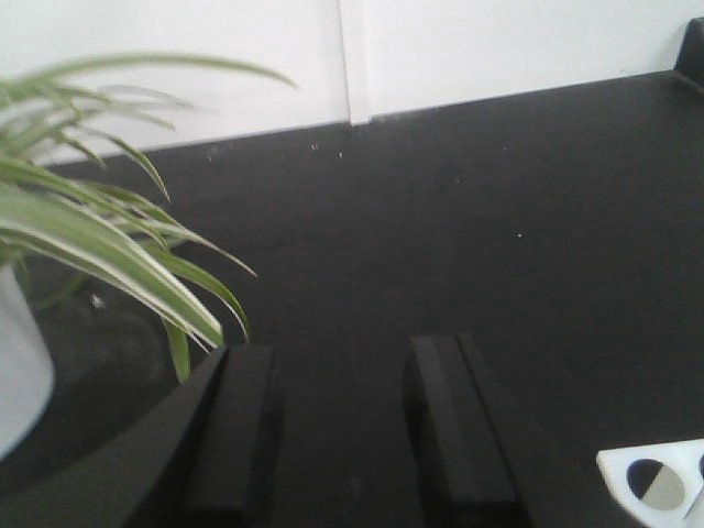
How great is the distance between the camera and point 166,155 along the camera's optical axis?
70.7 cm

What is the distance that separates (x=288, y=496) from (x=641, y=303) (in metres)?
0.314

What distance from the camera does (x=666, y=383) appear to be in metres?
0.383

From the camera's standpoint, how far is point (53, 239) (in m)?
0.253

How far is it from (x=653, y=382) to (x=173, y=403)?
39.1 centimetres

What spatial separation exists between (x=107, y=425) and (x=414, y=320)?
24.8 cm

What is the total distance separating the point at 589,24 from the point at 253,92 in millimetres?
434

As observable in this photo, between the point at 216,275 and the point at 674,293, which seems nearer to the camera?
the point at 674,293

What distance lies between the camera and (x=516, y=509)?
70 mm

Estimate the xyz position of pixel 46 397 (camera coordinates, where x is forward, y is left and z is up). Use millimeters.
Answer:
(420, 225, -121)

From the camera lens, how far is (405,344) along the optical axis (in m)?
0.433

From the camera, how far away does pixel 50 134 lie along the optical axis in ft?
1.270

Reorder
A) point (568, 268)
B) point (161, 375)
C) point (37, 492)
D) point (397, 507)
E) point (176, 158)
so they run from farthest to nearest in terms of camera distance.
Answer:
point (176, 158)
point (568, 268)
point (161, 375)
point (397, 507)
point (37, 492)

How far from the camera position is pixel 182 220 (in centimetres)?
59.5

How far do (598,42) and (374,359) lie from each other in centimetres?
54.6

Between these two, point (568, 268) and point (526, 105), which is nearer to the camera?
point (568, 268)

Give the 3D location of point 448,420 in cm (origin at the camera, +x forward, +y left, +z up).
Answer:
(9.0, -1.8, -3.0)

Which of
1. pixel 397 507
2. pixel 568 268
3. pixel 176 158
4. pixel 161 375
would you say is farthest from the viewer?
pixel 176 158

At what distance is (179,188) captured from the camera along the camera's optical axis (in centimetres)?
64.2

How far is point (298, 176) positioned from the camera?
25.12 inches

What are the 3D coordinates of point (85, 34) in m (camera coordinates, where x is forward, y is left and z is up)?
(0.620, 0.289, 0.235)

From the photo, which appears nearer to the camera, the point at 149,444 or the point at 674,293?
the point at 149,444

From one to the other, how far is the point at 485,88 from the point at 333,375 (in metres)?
0.483
